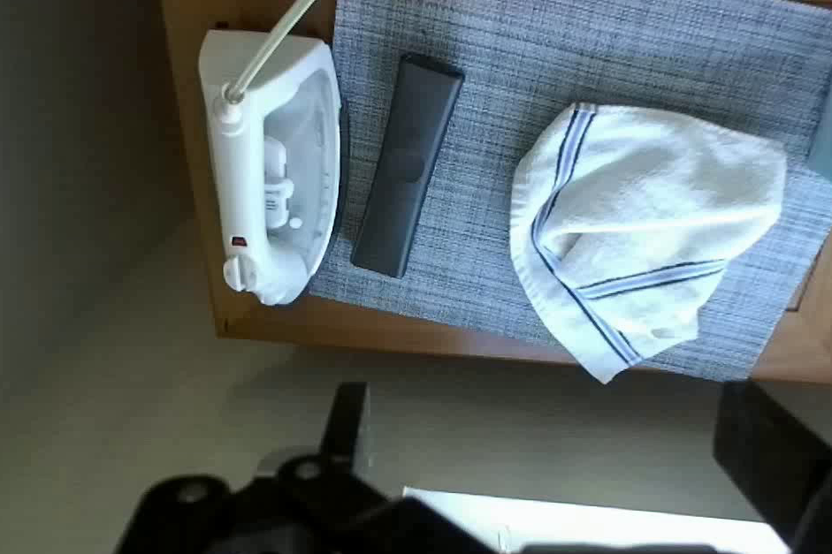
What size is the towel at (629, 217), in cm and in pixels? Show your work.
Physical size ≈ 22.5 cm
Opposite edges: (551, 331), (698, 119)
Size in the image = √((698 - 551)² + (331 - 119)²) = 258 px
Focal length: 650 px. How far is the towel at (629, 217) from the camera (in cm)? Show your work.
Distance from the camera = focal length × physical size / size in the image = 650 × 22.5 / 258 = 56.7 cm
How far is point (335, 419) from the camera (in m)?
0.14
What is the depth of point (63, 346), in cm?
77.1
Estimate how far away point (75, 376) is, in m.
0.73
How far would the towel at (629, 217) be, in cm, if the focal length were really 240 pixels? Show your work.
Distance from the camera = focal length × physical size / size in the image = 240 × 22.5 / 258 = 20.9 cm
